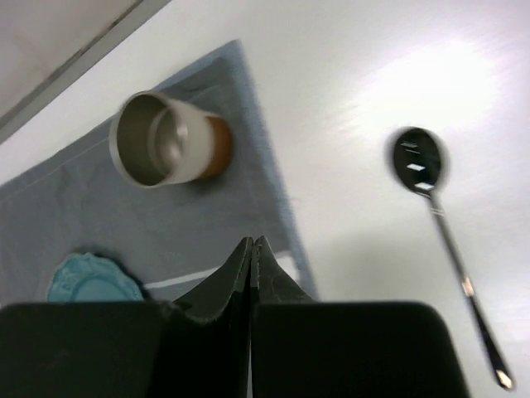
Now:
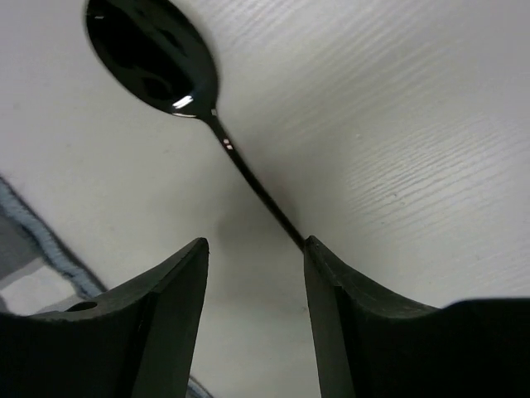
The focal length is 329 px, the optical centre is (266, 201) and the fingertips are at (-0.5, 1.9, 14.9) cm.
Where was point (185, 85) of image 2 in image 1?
[425, 178]
